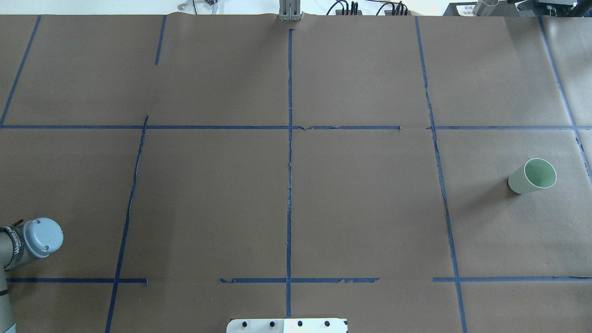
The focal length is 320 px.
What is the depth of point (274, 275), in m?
0.76
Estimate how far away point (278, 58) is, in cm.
97.7
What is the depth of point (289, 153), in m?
0.87
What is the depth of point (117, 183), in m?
0.83
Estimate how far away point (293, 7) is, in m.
0.98
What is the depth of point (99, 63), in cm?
97.1
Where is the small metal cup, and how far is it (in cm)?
(483, 8), 107.3 cm
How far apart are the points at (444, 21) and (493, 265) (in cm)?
75.4
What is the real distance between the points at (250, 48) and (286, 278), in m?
0.68
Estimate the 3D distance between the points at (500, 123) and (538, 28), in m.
0.40
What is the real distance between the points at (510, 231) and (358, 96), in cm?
52.6
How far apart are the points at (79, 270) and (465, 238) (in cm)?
93.2
